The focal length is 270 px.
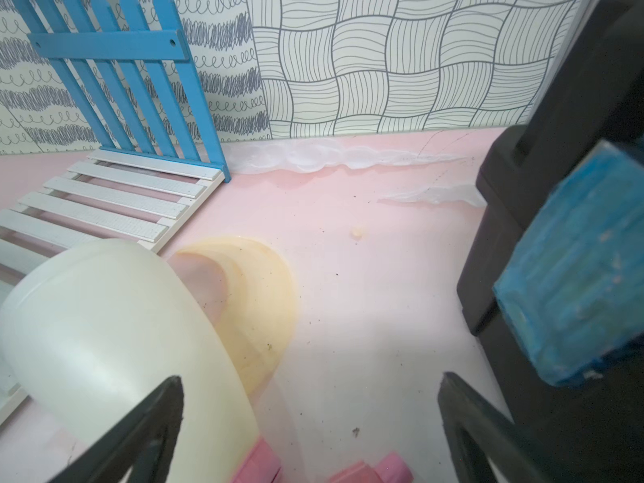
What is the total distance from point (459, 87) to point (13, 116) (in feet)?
2.259

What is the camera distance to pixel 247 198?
0.304 metres

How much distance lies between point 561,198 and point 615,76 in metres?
0.035

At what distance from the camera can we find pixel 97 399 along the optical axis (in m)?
0.114

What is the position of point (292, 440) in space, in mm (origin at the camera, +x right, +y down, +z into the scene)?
(-18, 107, 157)

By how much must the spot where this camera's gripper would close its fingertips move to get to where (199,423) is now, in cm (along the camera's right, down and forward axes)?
(-5.2, 2.8, 2.6)

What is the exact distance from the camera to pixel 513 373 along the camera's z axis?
14.7 centimetres

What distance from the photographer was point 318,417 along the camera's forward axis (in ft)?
0.539

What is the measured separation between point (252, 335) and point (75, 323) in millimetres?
105

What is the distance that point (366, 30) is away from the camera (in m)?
0.332

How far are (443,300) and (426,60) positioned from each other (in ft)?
0.994

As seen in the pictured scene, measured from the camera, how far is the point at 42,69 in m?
0.359

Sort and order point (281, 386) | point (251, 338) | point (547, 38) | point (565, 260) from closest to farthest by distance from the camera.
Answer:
1. point (565, 260)
2. point (281, 386)
3. point (251, 338)
4. point (547, 38)

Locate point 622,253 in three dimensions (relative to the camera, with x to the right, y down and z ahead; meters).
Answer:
(0.086, 0.003, 0.082)

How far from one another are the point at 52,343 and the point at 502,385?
0.232m

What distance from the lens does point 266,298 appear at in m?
0.218

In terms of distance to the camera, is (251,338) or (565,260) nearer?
(565,260)

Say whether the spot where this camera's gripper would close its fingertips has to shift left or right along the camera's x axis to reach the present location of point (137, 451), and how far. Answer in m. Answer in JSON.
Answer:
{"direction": "left", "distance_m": 0.044}

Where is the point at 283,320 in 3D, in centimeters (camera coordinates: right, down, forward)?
(-3.0, 5.6, 20.5)

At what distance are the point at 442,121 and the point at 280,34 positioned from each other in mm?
257

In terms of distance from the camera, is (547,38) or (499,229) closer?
(499,229)

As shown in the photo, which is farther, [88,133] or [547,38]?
[88,133]

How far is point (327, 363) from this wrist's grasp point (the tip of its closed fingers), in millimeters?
93

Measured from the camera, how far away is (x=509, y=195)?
0.426 ft

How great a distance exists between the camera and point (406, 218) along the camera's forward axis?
272 millimetres

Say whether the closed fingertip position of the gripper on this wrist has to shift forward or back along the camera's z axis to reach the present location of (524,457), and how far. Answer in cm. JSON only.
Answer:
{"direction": "back", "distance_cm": 3.2}

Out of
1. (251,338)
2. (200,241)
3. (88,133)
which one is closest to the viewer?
(251,338)
